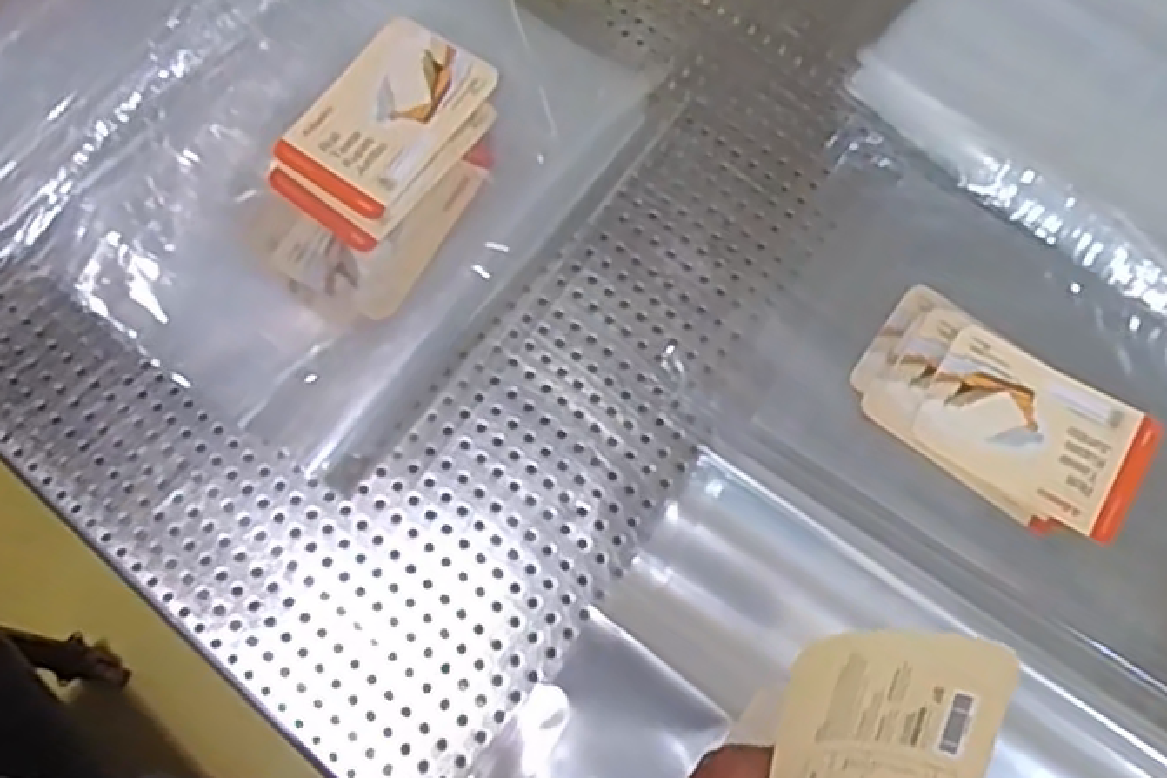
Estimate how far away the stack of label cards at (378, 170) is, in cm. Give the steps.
Endpoints: (462, 49), (297, 292)
Physical size ≈ 18.7 cm
Apparent size = √((462 - 297)² + (292 - 49)²) = 294 px
Focal length ≈ 1050 px
Distance = focal length × physical size / apparent size = 1050 × 18.7 / 294 = 66.8 cm
